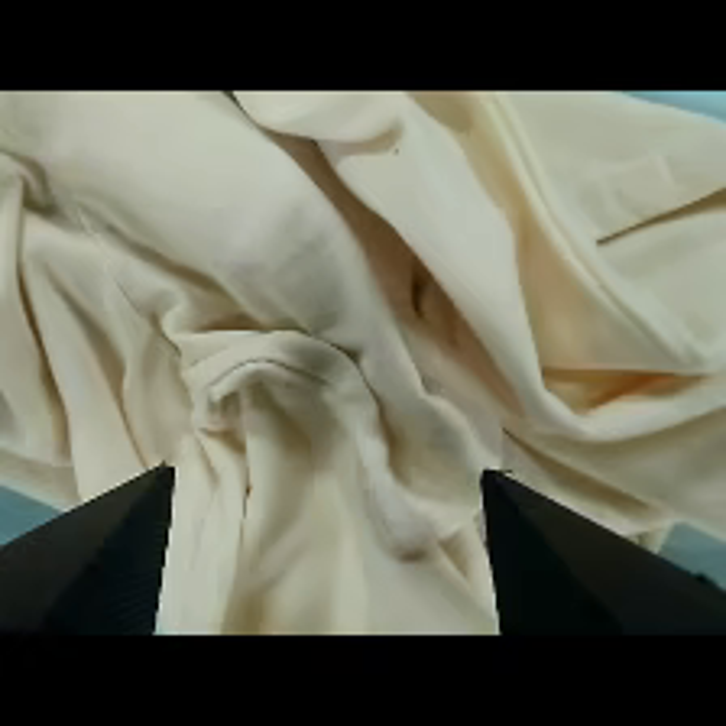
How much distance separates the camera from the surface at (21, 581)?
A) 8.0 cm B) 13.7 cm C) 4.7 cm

A

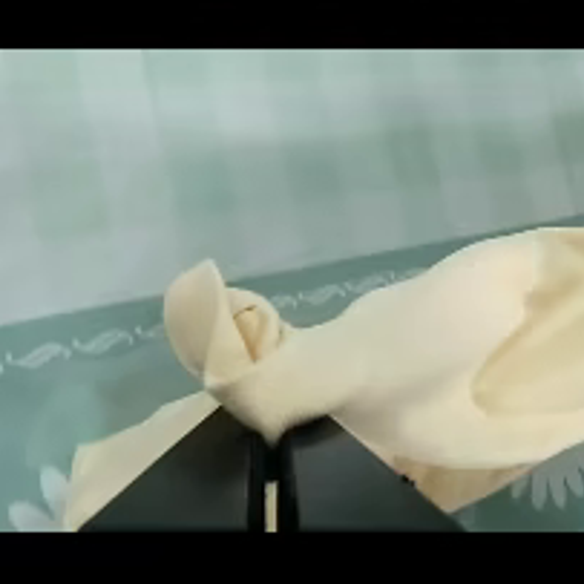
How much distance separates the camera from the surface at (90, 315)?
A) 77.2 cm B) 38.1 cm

B

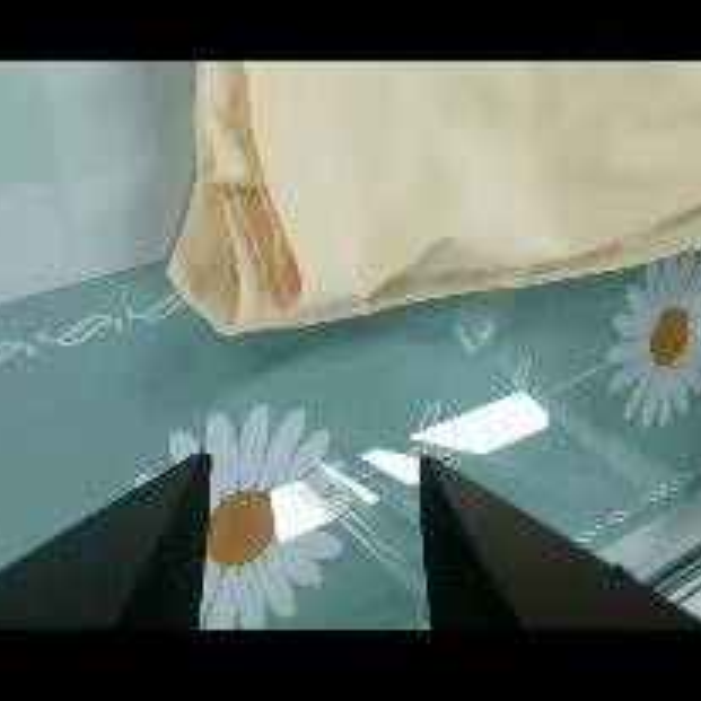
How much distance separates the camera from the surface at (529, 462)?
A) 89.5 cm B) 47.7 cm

B

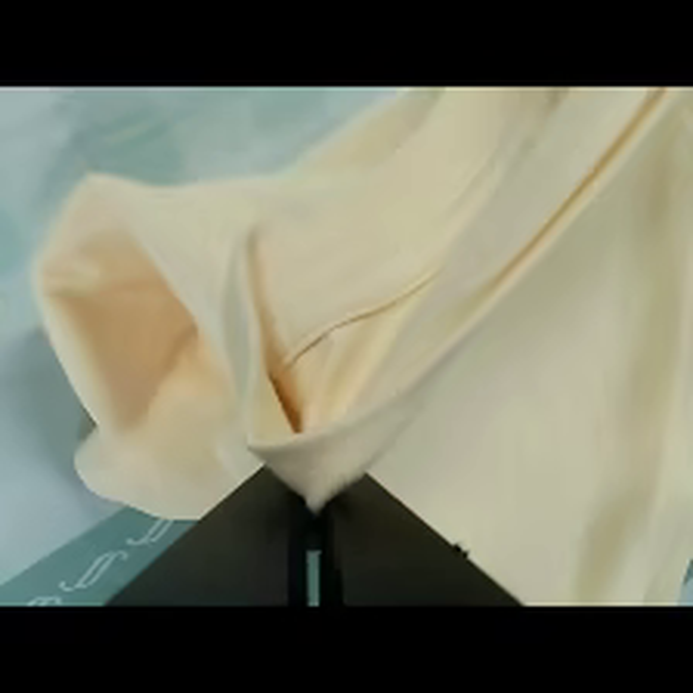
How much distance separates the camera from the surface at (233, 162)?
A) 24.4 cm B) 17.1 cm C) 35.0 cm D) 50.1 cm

C

